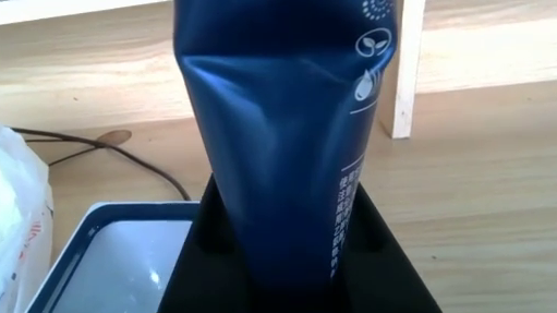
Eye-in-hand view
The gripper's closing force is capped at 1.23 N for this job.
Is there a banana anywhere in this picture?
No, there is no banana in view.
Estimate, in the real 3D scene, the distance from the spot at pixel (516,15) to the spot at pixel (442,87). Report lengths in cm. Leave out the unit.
10.7
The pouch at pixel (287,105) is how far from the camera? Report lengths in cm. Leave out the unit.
5.2
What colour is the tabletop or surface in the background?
It is a light wood brown.
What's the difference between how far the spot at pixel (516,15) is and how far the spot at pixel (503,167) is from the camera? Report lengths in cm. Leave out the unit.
10.6
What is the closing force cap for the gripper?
1.23 N
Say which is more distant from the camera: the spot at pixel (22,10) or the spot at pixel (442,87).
spot at pixel (442,87)
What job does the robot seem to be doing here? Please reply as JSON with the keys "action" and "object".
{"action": "holding or moving", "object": "shiny packaged item"}
